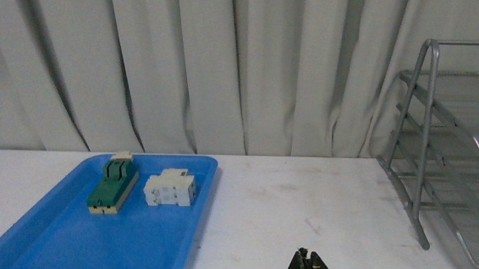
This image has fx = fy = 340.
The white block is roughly 81 mm across.
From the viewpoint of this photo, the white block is 544 mm away.
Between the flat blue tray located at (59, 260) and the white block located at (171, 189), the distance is 182 mm.
